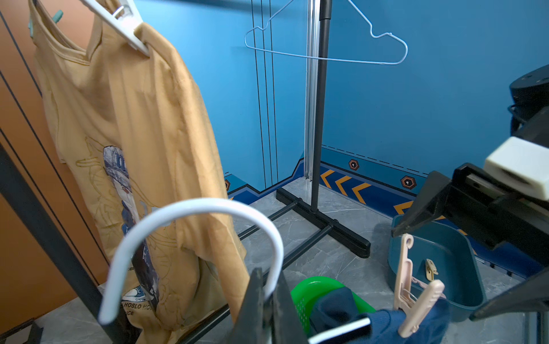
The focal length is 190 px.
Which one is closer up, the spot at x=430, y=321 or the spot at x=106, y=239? spot at x=430, y=321
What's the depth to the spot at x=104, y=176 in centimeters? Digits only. 39.4
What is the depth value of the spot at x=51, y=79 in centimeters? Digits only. 32.2
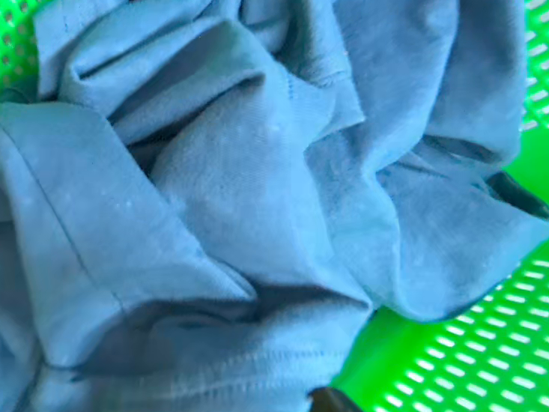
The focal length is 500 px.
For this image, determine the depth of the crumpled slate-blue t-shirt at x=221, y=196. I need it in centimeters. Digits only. 16.0
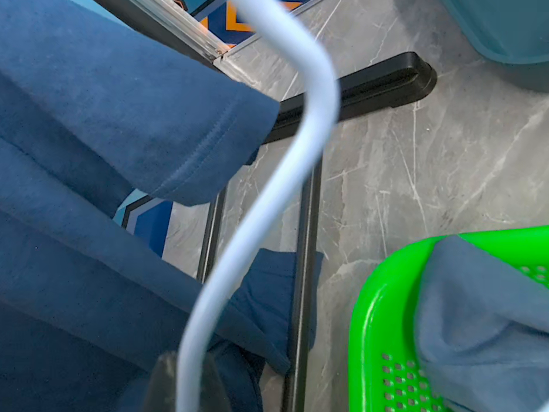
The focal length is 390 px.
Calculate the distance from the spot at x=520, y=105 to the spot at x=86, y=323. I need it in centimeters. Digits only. 39.2
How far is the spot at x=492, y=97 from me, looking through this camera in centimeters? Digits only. 39.8
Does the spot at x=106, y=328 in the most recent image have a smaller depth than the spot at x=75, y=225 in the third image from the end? Yes
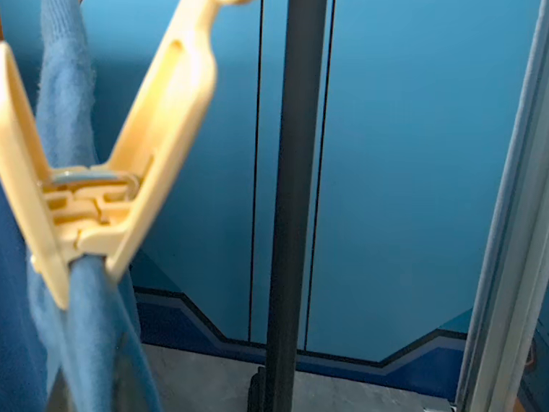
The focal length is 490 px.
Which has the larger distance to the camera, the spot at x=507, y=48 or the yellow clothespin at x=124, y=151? spot at x=507, y=48
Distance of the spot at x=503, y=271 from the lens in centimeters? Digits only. 67.0
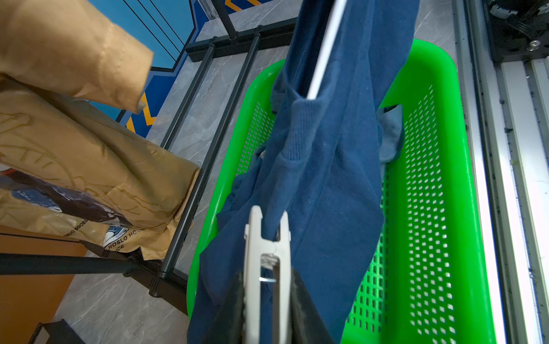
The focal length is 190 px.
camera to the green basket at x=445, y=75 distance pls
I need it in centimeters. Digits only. 20.8
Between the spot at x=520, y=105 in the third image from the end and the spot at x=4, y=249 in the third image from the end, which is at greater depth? spot at x=520, y=105 in the third image from the end
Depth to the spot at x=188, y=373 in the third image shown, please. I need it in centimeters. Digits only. 7.7
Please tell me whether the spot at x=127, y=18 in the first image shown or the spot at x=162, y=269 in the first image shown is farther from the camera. spot at x=162, y=269 in the first image shown
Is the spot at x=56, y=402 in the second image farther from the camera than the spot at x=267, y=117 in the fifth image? No
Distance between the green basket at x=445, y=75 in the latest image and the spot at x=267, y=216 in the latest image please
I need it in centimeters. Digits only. 25.4
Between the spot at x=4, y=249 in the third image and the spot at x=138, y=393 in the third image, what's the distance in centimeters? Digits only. 24.7
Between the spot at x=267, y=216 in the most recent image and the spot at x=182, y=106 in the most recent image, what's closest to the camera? spot at x=267, y=216 in the most recent image
